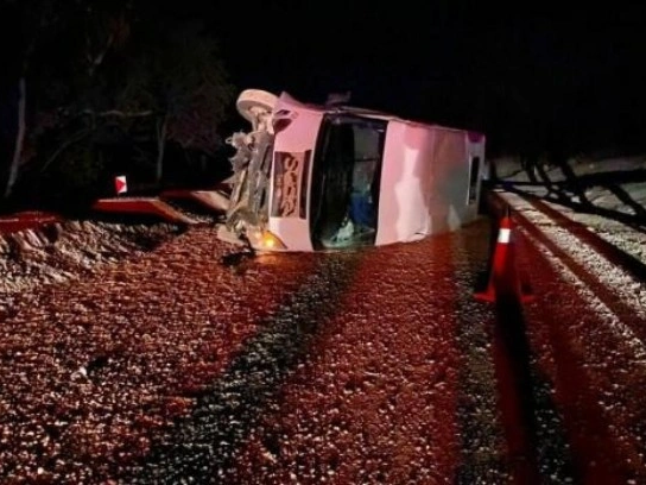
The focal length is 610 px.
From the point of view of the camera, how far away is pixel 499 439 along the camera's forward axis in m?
3.59

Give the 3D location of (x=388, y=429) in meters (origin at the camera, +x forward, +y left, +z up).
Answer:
(3.73, -0.41, -1.15)

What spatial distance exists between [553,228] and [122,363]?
324 inches

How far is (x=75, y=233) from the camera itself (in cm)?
830

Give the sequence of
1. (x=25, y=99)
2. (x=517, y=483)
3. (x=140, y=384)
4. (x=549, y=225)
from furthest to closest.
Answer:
(x=25, y=99) > (x=549, y=225) > (x=140, y=384) > (x=517, y=483)

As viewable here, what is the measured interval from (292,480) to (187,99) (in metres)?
20.5

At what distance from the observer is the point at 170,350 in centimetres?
499

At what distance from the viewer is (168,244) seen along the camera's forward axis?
9.03 metres

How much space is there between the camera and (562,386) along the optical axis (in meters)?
4.23

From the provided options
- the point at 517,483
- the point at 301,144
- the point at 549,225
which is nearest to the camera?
the point at 517,483

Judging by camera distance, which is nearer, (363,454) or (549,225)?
(363,454)

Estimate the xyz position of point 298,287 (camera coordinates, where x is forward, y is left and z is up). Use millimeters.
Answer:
(6740, 268, -494)

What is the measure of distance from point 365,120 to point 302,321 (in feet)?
11.3

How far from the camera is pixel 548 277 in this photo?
7.09 metres

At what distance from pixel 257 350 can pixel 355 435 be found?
152cm

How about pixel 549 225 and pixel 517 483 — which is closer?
pixel 517 483

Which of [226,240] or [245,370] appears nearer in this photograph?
[245,370]

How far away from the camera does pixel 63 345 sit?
5072 mm

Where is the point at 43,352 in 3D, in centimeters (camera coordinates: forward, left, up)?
(492, 224, -88)

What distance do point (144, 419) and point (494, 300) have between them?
372cm

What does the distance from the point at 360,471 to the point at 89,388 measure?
211 cm

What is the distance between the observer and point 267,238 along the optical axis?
316 inches

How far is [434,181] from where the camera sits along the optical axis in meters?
9.40
